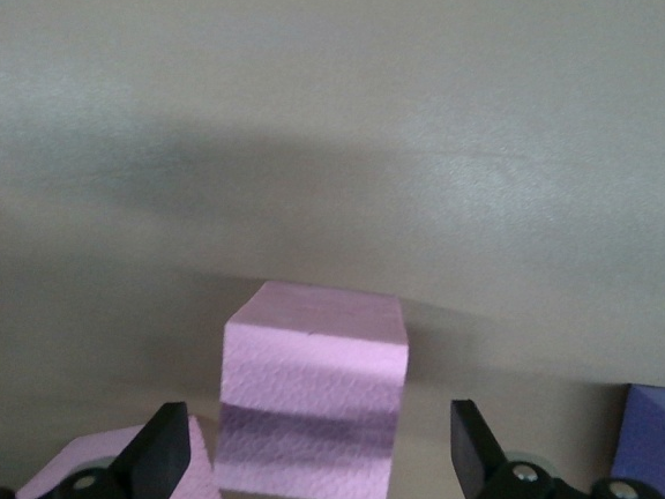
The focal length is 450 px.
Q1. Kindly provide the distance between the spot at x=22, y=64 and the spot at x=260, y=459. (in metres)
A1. 0.193 m or so.

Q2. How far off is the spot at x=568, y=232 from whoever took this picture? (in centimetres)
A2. Maybe 19.4 cm.

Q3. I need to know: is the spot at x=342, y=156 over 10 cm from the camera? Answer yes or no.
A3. Yes.

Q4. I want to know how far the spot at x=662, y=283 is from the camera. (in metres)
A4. That's 0.194 m.

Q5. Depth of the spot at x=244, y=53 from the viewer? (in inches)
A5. 7.5 in.

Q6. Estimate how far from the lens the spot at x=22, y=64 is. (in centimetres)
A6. Roughly 19.7 cm from the viewpoint.

